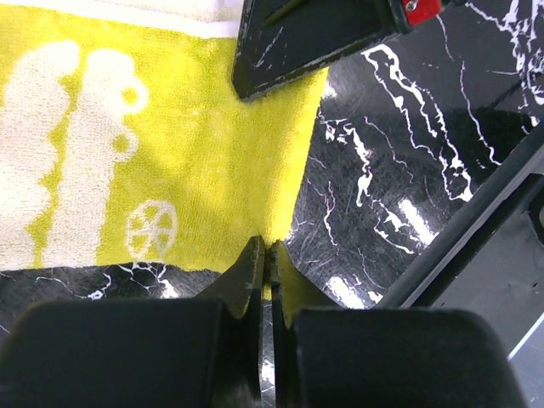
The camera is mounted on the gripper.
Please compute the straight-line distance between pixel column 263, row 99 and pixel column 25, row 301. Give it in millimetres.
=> 150 mm
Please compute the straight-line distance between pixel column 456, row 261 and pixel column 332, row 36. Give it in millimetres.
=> 228 mm
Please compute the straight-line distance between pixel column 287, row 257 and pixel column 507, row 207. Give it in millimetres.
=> 247 mm
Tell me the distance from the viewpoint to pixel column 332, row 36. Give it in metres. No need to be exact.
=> 0.11 m
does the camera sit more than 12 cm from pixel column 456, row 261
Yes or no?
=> yes
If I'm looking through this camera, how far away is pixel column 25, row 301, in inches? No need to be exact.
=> 6 in
